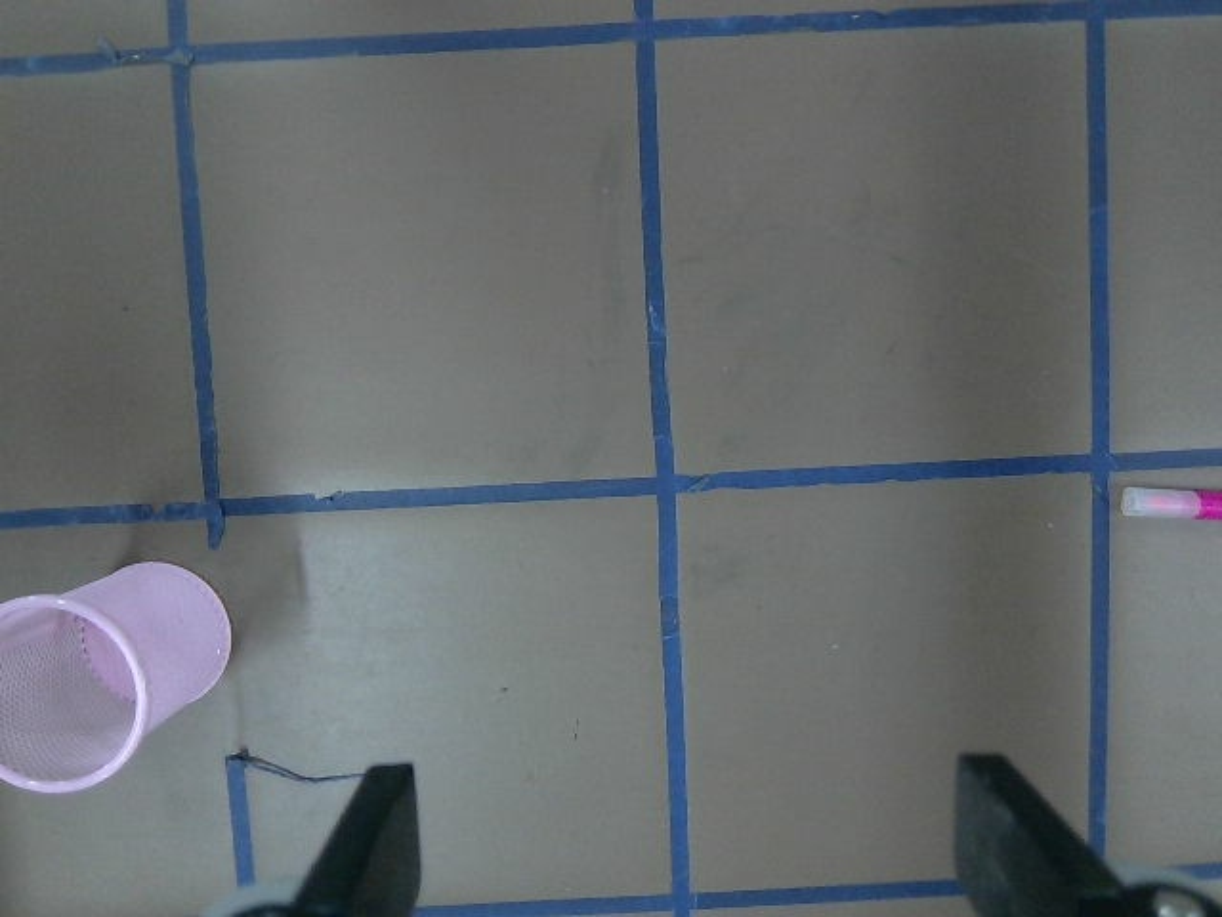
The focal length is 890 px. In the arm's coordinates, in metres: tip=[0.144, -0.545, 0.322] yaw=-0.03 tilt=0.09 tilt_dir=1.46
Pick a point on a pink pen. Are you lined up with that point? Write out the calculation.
Pink pen: at (1138, 501)
Spot straight below the gripper: (635, 548)
Offset right in the picture ≈ 0.274 m
Offset up in the picture ≈ 0.019 m
Picture right, in the arm's axes = (cos(yaw), sin(yaw)) = (cos(-0.03), sin(-0.03)) = (1.000, -0.030)
Picture up, in the arm's axes = (-sin(yaw), cos(yaw)) = (0.030, 1.000)
Move = offset right × picture right + offset up × picture up = 0.274 × (1.000, -0.030) + 0.019 × (0.030, 1.000) = (0.275, 0.011) m
New position = tip + move = (0.144, -0.545) + (0.275, 0.011) = (0.419, -0.534) m
Length of the move = √(0.275² + 0.011²) = 0.275 m
Lined up (within 0.02 m)? 0.275 ≥ 0.02, so no
